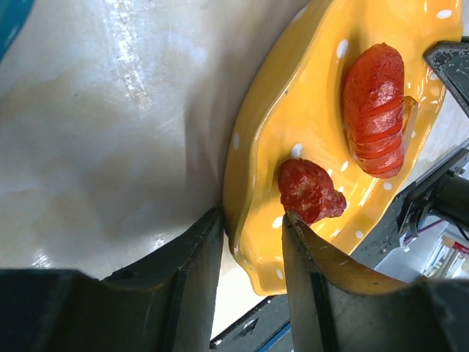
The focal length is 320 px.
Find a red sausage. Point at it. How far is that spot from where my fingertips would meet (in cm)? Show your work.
Where the fingertips would meet: pixel (248, 217), depth ≈ 14.9 cm
Red sausage: pixel (374, 99), depth ≈ 14.6 cm
Ahead = object depth − fingertip depth = 14.6 − 14.9 = -0.3 cm
Right of the fingertips ≈ 5.8 cm
Down from the fingertips ≈ -5.5 cm
Straight-line distance = √(ahead² + right² + down²) = √((-0.3)² + 5.8² + (-5.5)²) = 8.0 cm
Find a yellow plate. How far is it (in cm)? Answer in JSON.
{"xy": [289, 119], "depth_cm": 14.5}
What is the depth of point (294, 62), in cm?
11.3
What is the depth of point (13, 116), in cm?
8.2
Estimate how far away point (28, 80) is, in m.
0.080
